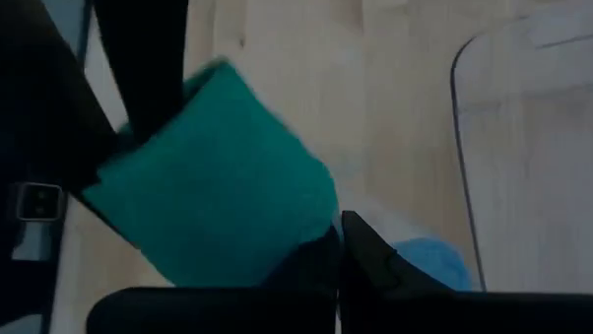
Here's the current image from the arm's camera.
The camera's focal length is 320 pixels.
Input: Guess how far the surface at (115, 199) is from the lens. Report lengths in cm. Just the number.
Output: 6.2
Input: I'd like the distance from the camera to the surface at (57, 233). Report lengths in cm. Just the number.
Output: 39.6
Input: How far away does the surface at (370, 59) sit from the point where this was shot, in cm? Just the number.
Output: 31.5
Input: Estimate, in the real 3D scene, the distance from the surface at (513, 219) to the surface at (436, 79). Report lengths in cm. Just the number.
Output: 13.5
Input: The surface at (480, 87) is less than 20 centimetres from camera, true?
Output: no
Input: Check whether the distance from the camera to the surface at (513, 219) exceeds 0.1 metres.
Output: yes
